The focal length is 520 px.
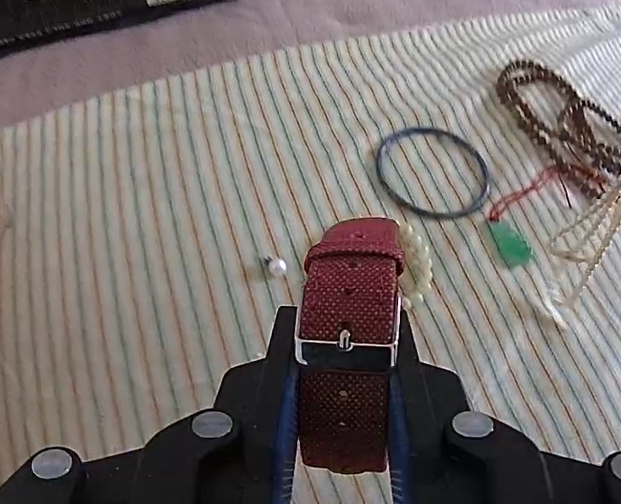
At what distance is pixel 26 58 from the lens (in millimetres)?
337

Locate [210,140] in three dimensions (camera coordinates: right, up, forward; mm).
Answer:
(-60, 66, 305)

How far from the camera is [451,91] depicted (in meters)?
0.349

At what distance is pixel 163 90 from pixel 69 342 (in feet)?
0.581

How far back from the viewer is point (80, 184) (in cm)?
28.0

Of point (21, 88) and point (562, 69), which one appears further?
point (562, 69)

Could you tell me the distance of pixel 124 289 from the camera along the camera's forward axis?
0.824 ft

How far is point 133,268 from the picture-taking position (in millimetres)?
257

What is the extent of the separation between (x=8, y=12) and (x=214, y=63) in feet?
0.560

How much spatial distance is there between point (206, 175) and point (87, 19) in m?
0.182

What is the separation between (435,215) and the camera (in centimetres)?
29.0

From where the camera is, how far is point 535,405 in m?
0.238

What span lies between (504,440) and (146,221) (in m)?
0.234

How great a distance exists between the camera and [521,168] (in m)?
0.316

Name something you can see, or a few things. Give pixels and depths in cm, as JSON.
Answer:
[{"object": "red woven watch", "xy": [348, 328], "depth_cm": 10.6}]

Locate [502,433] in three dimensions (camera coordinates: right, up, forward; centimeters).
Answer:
(3.1, -3.0, 7.8)

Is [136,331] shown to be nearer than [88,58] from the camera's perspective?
Yes

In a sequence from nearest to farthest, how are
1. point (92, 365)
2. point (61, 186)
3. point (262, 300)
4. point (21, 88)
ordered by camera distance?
point (92, 365)
point (262, 300)
point (61, 186)
point (21, 88)
